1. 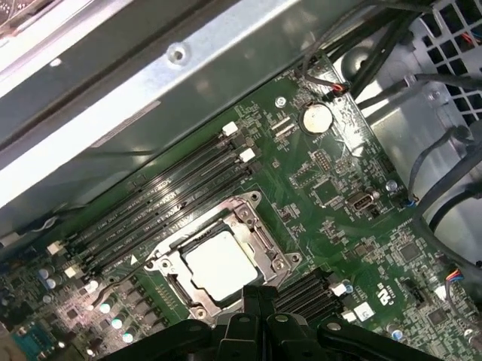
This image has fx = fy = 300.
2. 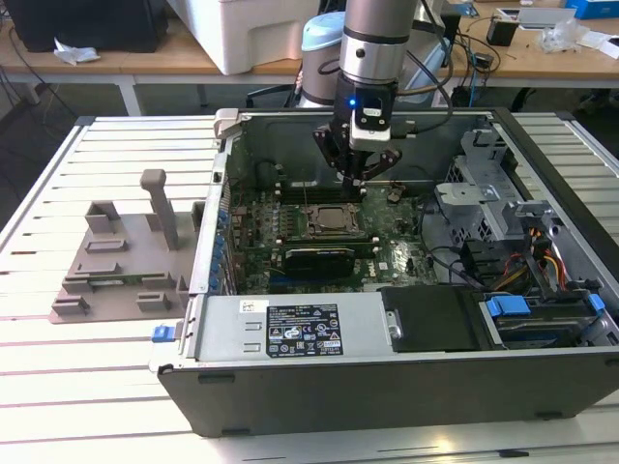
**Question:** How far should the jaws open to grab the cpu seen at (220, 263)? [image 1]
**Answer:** 4.4 cm

